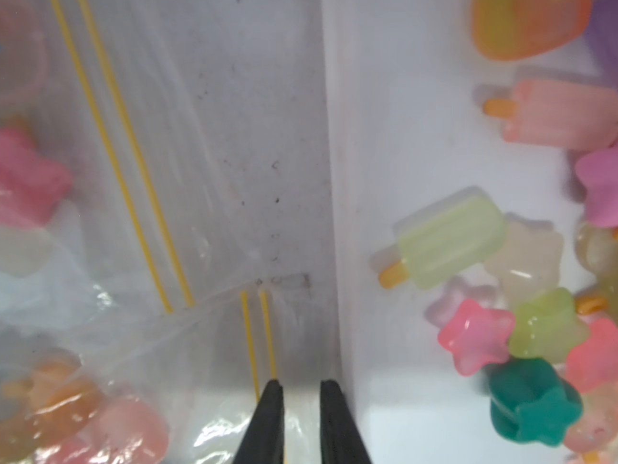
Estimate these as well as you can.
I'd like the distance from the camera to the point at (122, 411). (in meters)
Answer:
0.103 m
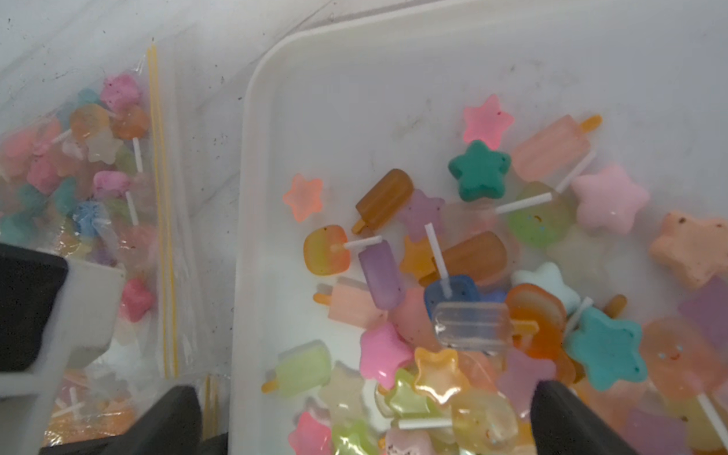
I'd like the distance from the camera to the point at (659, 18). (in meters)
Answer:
0.142 m
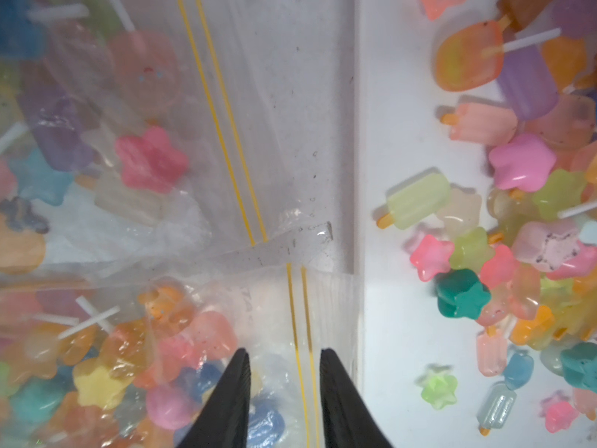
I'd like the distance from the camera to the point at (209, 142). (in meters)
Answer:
0.095 m
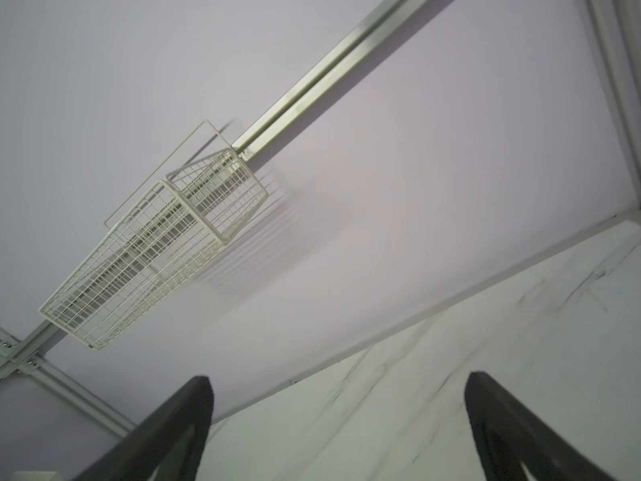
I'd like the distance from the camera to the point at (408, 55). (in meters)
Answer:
0.338 m
